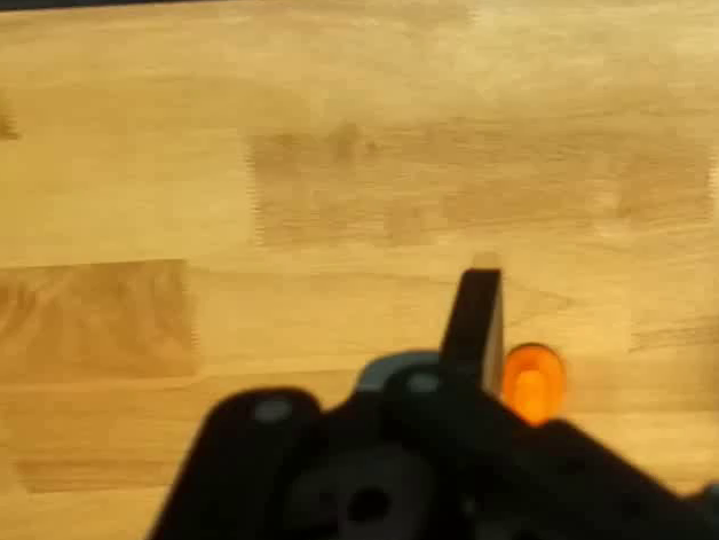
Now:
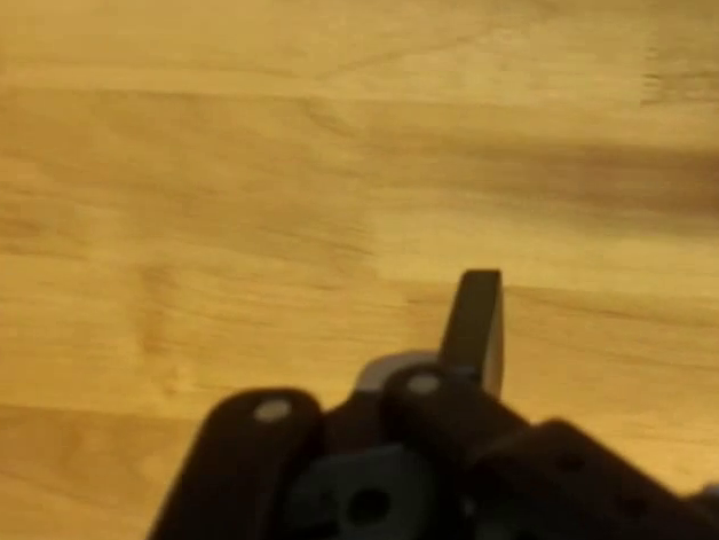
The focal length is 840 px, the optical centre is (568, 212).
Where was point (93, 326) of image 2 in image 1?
hidden
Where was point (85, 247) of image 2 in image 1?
hidden
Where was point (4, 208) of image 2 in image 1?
hidden
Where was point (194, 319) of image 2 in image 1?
hidden
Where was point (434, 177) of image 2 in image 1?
hidden
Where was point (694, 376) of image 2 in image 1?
hidden
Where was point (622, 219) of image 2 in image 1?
[624, 421]
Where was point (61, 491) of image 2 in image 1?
out of view
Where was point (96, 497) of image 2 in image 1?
out of view
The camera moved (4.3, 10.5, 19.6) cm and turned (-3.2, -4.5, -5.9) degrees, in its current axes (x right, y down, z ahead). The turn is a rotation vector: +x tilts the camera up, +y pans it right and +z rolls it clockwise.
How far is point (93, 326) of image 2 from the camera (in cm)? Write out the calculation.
In image 1: hidden, so can't triangulate
Estimated depth ~ 38.8 cm
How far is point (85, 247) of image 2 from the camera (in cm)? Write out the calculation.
In image 1: hidden, so can't triangulate
Estimated depth ~ 37.6 cm
